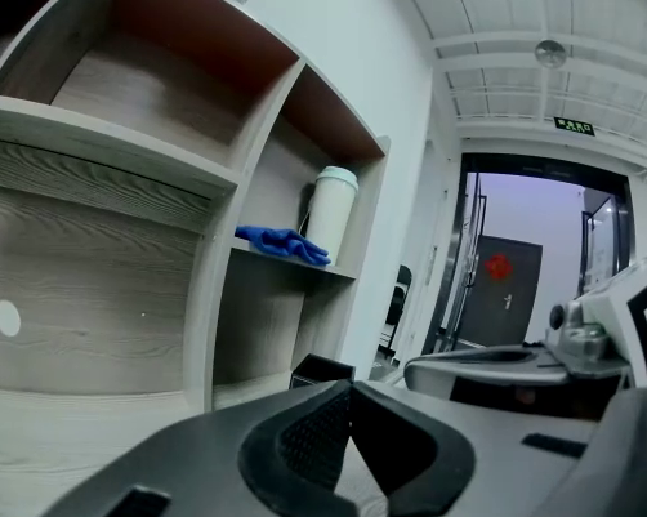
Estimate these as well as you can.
In terms of distance from the camera, does the spot at pixel (406, 420) exceed the spot at pixel (489, 178)? Write 1 for yes and 0 for no.
Answer: 0
In terms of distance from the camera, does the spot at pixel (400, 380) exceed the spot at pixel (491, 321)? Write 1 for yes and 0 for no.
Answer: 0
In terms of distance from the camera, does the spot at pixel (517, 290) exceed the spot at pixel (250, 406)? Write 1 for yes and 0 for no.
Answer: 1
The spot at pixel (462, 137) — depth (meters)? Reply in plain English.
Answer: Depth: 1.6 m.
